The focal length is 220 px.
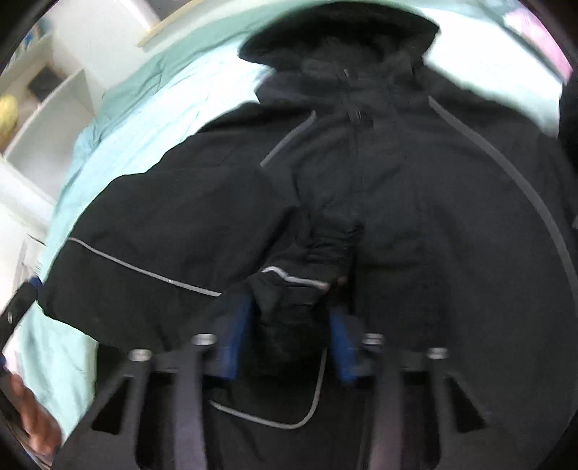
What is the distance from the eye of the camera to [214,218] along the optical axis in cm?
14.9

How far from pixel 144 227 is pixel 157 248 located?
3.0 cm

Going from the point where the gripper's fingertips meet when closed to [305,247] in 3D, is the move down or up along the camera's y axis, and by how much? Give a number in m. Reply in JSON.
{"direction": "up", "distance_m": 0.033}

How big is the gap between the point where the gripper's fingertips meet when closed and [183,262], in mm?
78

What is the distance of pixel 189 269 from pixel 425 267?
0.473 ft

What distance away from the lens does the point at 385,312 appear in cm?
9.8

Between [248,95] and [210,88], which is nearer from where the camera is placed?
[248,95]

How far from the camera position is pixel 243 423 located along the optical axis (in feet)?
0.305

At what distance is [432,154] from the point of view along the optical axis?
0.122 meters

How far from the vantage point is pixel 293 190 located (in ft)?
0.481

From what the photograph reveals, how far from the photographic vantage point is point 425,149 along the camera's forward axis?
4.92 inches

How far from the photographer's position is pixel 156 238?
0.151m

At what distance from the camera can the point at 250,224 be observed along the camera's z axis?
141mm

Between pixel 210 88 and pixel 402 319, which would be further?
pixel 210 88

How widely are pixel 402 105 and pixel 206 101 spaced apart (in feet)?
0.940

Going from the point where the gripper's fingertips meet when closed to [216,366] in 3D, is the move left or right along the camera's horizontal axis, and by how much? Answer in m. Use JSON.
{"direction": "left", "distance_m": 0.025}

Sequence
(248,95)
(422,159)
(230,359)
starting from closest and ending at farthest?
(230,359) < (422,159) < (248,95)

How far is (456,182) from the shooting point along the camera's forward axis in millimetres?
109

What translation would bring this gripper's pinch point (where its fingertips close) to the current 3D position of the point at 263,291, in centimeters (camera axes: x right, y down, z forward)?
(-1.3, -1.3, -3.1)

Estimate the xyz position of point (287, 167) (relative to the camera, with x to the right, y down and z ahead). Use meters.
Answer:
(-0.001, -0.054, 0.157)

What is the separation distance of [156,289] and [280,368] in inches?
4.11

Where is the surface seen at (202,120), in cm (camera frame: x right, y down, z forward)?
(-12.1, -16.8, 26.1)

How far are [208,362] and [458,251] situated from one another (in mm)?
128

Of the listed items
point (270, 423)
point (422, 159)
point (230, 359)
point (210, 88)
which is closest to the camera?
point (230, 359)

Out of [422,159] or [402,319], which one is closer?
[402,319]

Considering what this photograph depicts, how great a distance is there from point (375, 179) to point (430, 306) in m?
0.082

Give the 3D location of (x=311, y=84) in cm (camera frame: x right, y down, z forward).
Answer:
(2.2, -14.9, 17.3)
